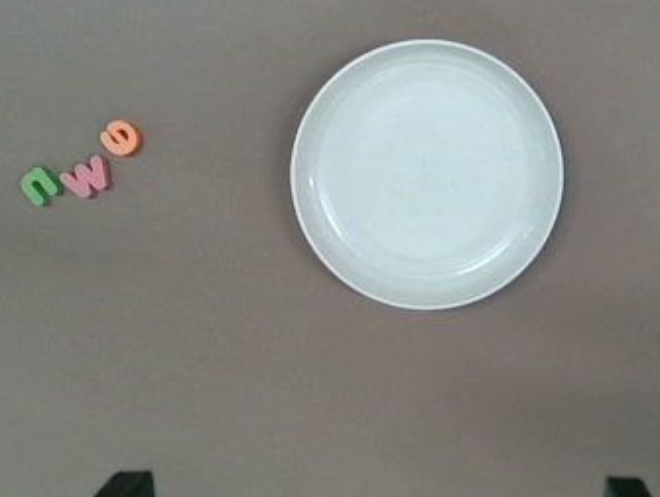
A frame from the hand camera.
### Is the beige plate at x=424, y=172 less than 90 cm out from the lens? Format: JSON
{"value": true}

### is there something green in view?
yes, there is

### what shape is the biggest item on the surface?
round

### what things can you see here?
a plate, three colorful letters, and dark gripper tips

